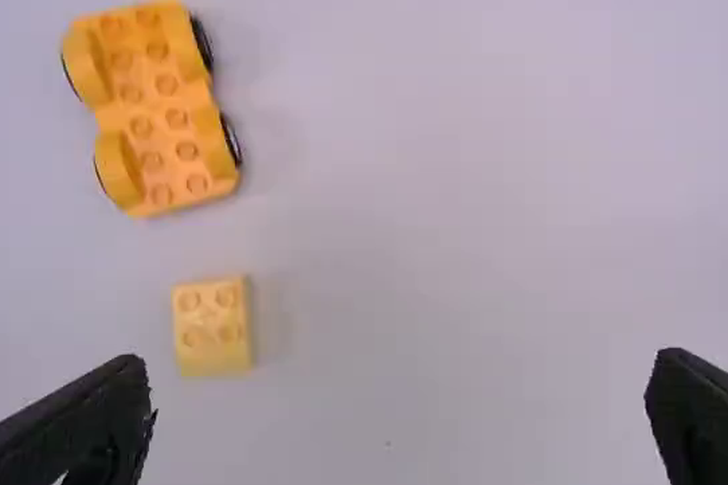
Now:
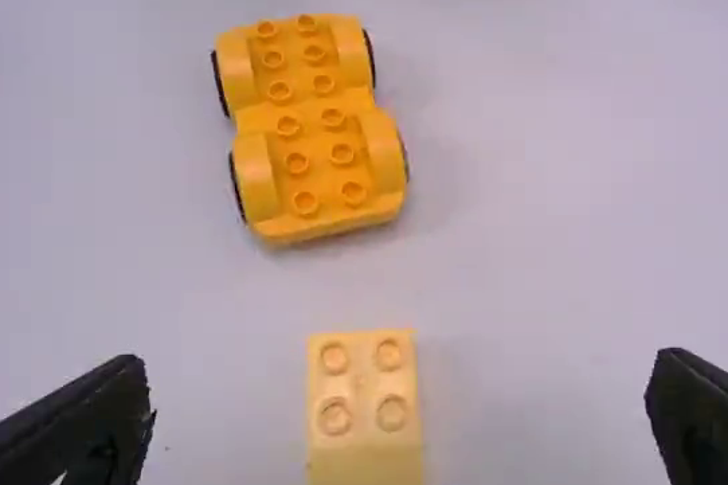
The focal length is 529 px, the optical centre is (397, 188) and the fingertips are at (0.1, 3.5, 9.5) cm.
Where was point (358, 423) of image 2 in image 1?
[206, 338]
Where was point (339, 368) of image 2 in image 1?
[193, 307]
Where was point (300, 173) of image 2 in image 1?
[153, 168]
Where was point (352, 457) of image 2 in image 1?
[204, 356]
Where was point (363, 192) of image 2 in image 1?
[203, 182]
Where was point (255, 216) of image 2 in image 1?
[122, 205]
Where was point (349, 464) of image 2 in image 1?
[203, 360]
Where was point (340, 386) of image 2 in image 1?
[194, 317]
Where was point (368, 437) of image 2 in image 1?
[213, 346]
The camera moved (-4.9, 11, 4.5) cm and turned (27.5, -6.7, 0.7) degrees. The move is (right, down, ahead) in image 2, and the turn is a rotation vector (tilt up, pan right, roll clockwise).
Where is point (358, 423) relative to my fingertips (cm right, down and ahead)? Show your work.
Same point in image 1: (206, 338)
Lens distortion: small
Corrected for the turn = (206, 338) rotated by (-27.5, 6.7, -0.7) degrees = (231, 674)
Disparity in y = 674 - 423 = 251 px
Pixels from centre = 674 - 188 = 486 px
Depth = (focal length × move down - pixels from centre × move ahead) / disparity = (529 × 11 - 486 × 4.5) / 251 = (5819 - 2187) / 251 = 3632 / 251 = 14.5 cm
Right of the camera = (x - centre x) × depth / focal length = (358 - 397) × 14.5 / 529 = -1.1 cm
Down from the camera = (y - centre y) × depth / focal length = (423 - 188) × 14.5 / 529 = 6.4 cm
Offset = (right, down, depth) - fingertips = (-1.1, 6.4, 14.5) - (0.1, 3.5, 9.5) = (-1.2, 2.9, 5.0) cm
If I closed now, would that point be between the fingertips? no
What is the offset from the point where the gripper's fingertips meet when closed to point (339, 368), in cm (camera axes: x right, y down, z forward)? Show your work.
Same point in image 1: (193, 307)
Lens distortion: small
Corrected for the turn = (193, 307) rotated by (-27.5, 6.7, -0.7) degrees = (222, 624)
Disparity in y = 624 - 368 = 256 px
Pixels from centre = 624 - 188 = 436 px
Depth = (focal length × move down - pixels from centre × move ahead) / disparity = (529 × 11 - 436 × 4.5) / 256 = (5819 - 1962) / 256 = 3857 / 256 = 15.1 cm
Right of the camera = (x - centre x) × depth / focal length = (339 - 397) × 15.1 / 529 = -1.7 cm
Down from the camera = (y - centre y) × depth / focal length = (368 - 188) × 15.1 / 529 = 5.1 cm
Offset = (right, down, depth) - fingertips = (-1.7, 5.1, 15.1) - (0.1, 3.5, 9.5) = (-1.8, 1.6, 5.6) cm
If I closed now, would that point be between the fingertips? no
